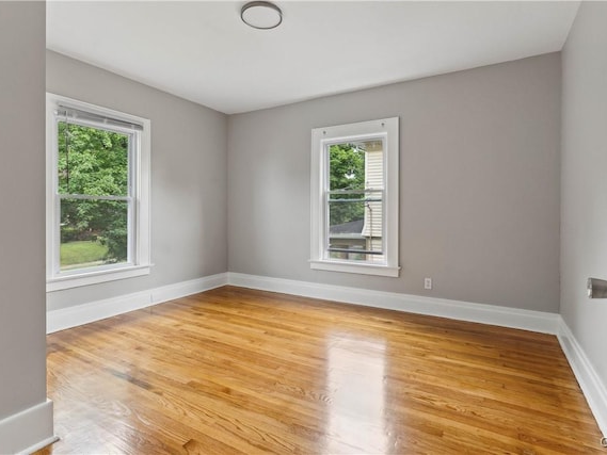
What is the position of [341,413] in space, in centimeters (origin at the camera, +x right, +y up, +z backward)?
(21, -100, -190)

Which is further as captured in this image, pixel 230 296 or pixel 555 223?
pixel 230 296

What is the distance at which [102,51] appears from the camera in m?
3.15

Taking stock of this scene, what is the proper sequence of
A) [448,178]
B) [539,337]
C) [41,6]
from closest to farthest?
1. [41,6]
2. [539,337]
3. [448,178]

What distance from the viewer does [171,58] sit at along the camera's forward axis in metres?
3.28

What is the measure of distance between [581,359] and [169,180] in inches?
165

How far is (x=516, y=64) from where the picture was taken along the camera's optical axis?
10.7ft

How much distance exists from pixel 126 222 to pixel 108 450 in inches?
109

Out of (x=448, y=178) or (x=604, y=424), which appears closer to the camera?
(x=604, y=424)

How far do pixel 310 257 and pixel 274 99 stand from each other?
2.05 meters

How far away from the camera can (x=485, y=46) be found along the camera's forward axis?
3.03 m

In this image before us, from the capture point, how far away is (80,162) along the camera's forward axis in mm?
3412

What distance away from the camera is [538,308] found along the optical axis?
3.22 meters

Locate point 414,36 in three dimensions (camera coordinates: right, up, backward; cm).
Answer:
(90, 155, -287)

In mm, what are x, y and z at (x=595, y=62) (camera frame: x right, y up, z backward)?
(1687, 955, -2041)

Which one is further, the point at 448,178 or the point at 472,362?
the point at 448,178

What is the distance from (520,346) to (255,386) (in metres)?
2.14

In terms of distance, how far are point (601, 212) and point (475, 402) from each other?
1263mm

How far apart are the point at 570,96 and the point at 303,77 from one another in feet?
7.74

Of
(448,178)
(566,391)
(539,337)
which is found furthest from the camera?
(448,178)

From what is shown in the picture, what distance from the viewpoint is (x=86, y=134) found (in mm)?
3459

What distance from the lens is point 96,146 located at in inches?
140

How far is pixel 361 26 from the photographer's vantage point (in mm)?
2719
